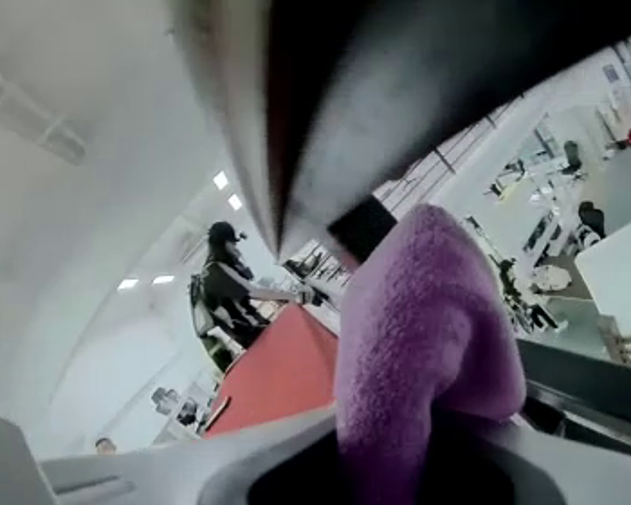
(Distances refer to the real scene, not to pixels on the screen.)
Input: how far between pixel (601, 238) and pixel (475, 136)
Round it.
Output: 265cm
Input: What's the length of the vector from pixel (168, 339) to pixel (184, 348)? Round it.
Output: 49cm
Input: Which is more close to camera, pixel (475, 136) or pixel (601, 238)?
Output: pixel (601, 238)
Input: Let me know the depth of pixel (624, 341). Round it.
Output: 138cm
Input: Which has more distance from the camera: pixel (184, 348) or pixel (621, 242)?
Output: pixel (184, 348)
Input: Find which of pixel (572, 284) and pixel (168, 339) lies farther from the camera.
Output: pixel (168, 339)
